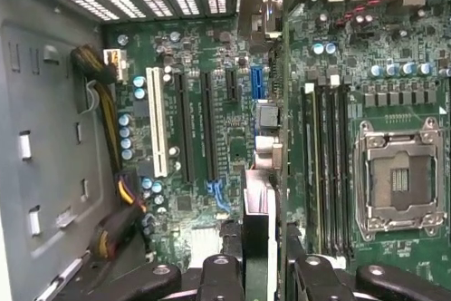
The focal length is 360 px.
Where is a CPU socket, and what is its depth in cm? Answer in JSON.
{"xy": [399, 166], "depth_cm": 29.5}
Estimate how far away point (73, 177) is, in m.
0.22
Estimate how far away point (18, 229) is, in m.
0.16
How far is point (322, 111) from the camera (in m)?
0.29
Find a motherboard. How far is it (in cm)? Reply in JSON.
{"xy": [383, 80], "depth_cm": 29.0}
